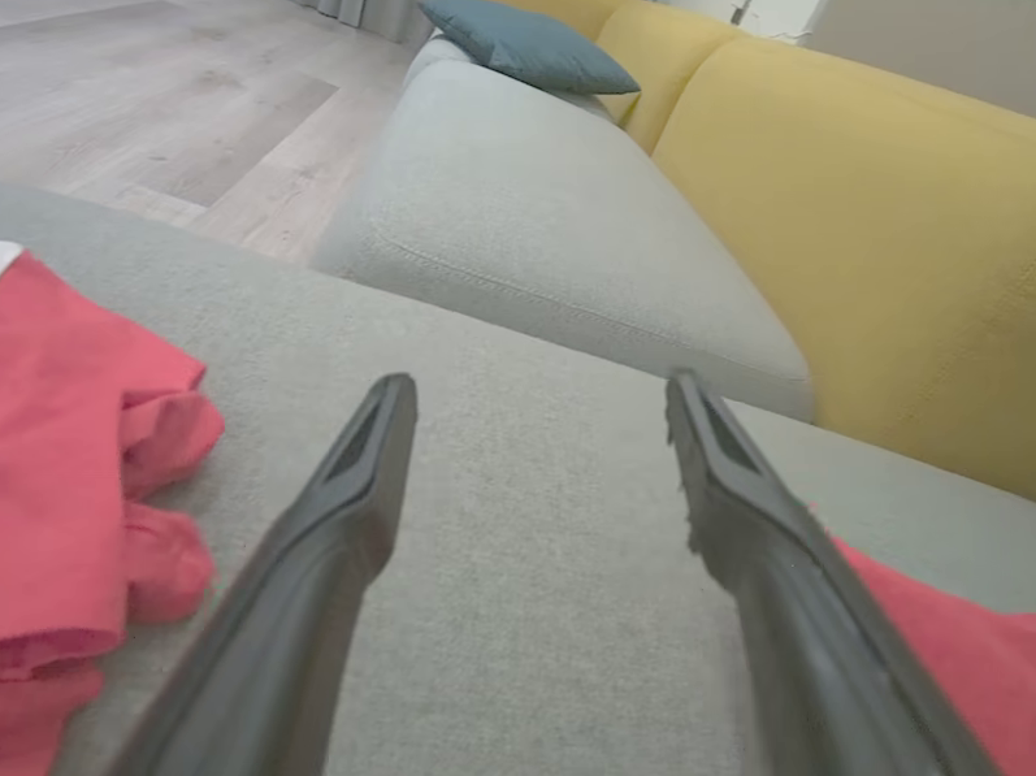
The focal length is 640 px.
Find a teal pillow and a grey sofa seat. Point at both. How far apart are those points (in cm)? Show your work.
Teal pillow: at (521, 43), depth ≈ 157.3 cm
Grey sofa seat: at (545, 663), depth ≈ 22.6 cm
Difference in the image plane ≈ 84.8 cm
Depth difference = 157.3 - 22.6 = 134.7 cm
Distance = √(difference in the image plane² + depth difference²) = √(84.8² + 134.7²) = 159.2 cm
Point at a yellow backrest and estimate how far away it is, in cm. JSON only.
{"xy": [996, 271], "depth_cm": 61.0}
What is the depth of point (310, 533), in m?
0.073
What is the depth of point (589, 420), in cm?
37.3
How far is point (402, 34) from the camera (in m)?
3.438
